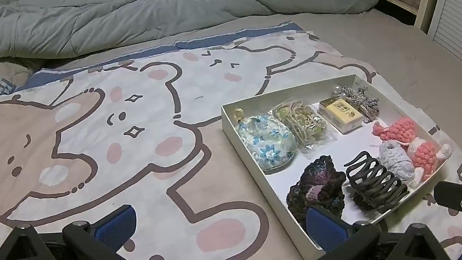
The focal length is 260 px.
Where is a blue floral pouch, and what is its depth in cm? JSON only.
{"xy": [267, 142], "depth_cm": 37.7}
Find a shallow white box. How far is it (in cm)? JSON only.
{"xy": [256, 171], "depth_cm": 33.8}
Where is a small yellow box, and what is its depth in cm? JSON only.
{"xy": [343, 113], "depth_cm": 42.3}
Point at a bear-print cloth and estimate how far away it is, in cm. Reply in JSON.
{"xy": [90, 144], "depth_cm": 42.0}
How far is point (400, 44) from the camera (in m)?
0.759
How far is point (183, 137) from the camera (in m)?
0.428
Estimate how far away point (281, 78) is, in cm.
55.3
